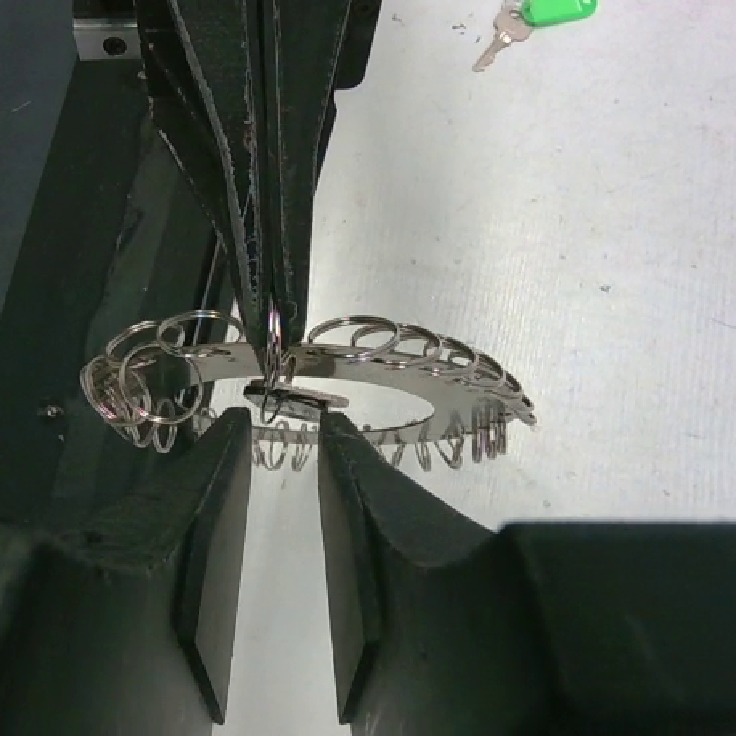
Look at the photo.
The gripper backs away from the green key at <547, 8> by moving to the left.
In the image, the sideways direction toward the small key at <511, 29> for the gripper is right.
